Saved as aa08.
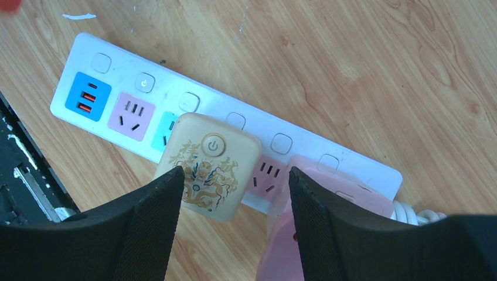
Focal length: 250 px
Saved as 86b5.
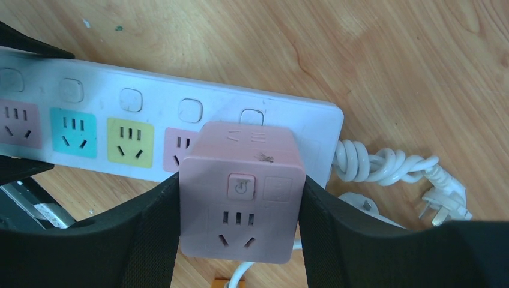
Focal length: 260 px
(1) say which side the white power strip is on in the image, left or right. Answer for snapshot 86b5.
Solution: left
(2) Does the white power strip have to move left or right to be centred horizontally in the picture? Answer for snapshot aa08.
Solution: right
